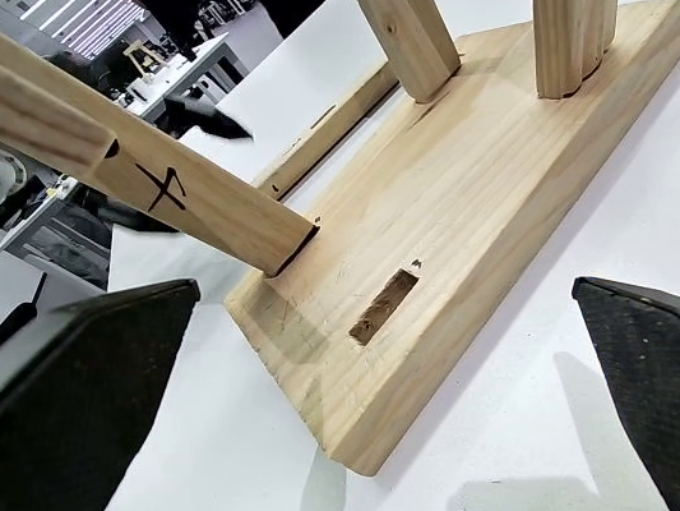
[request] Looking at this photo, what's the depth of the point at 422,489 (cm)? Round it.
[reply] about 13 cm
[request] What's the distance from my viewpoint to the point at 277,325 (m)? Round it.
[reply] about 0.19 m
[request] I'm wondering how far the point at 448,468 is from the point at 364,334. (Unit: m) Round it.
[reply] about 0.06 m
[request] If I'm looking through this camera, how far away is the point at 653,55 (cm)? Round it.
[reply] about 15 cm
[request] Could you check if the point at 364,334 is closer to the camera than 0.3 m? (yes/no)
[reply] yes
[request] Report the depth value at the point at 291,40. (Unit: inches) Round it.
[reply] about 34 in
